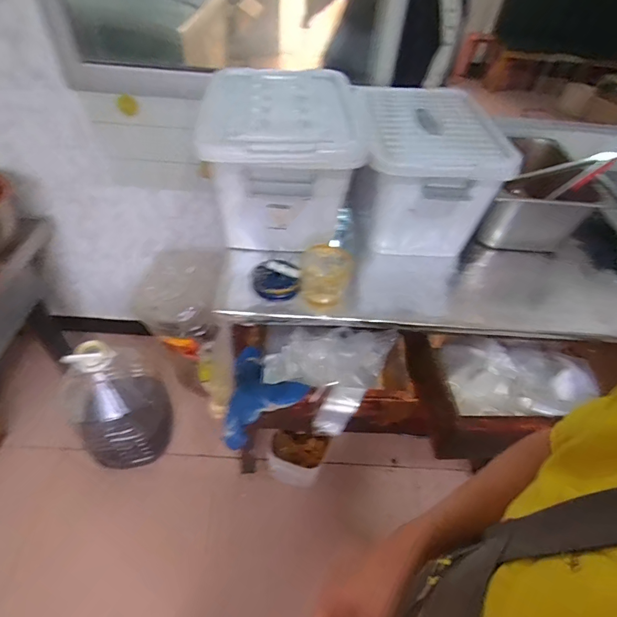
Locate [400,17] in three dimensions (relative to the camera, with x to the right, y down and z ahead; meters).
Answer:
(0.203, -0.640, 0.881)

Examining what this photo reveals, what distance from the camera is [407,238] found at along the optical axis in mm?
881

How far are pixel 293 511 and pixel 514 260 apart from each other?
104.6 centimetres

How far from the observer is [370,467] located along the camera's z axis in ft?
4.78

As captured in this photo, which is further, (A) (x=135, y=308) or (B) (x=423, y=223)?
(A) (x=135, y=308)

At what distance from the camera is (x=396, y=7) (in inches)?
34.27

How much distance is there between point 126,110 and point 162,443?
1.06 meters

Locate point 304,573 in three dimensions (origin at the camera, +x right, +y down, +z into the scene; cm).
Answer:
(-1.2, 83.1, 125.4)

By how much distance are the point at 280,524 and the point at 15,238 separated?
1218 mm

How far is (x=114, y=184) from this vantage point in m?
1.26

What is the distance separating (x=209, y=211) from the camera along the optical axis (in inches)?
50.99

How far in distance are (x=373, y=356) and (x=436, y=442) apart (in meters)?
0.20

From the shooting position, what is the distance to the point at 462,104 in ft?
3.10

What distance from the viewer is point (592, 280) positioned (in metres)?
1.01

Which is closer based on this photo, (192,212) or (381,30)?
(381,30)

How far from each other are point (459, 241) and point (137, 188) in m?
0.98

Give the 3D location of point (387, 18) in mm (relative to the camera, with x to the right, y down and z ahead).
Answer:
(177, -645, 889)

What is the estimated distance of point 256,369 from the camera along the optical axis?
745 mm

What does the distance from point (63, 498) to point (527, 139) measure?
1834 mm

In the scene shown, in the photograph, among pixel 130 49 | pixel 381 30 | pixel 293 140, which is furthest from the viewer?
pixel 130 49

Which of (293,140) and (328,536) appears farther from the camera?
(328,536)

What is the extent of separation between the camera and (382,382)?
868 millimetres

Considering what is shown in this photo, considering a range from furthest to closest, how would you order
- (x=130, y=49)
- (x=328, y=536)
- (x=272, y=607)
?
(x=130, y=49) > (x=328, y=536) > (x=272, y=607)
